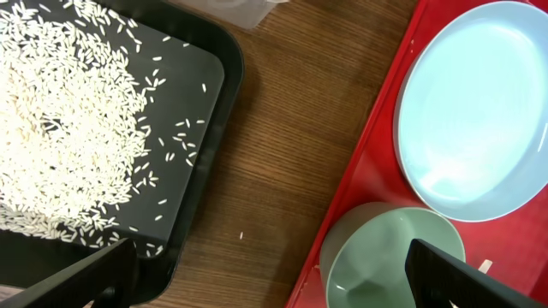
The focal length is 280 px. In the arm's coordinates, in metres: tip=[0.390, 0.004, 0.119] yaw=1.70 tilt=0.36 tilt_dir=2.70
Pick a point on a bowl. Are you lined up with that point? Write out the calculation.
Bowl: pixel (385, 266)
Where the gripper would land: (241, 172)
Gap right in the picture ≈ 0.134 m
Gap up in the picture ≈ -0.094 m
Picture right, in the arm's axes = (cos(yaw), sin(yaw)) = (cos(1.70), sin(1.70)) = (-0.129, 0.992)
Picture up, in the arm's axes = (-sin(yaw), cos(yaw)) = (-0.992, -0.129)
Move = gap right × picture right + gap up × picture up = 0.134 × (-0.129, 0.992) + (-0.094) × (-0.992, -0.129) = (0.076, 0.145) m
Goal = tip + move = (0.390, 0.004) + (0.076, 0.145) = (0.466, 0.149) m
Length of the move = √(0.076² + 0.145²) = 0.164 m
Lined up (within 0.02 m)? 0.164 ≥ 0.02, so no
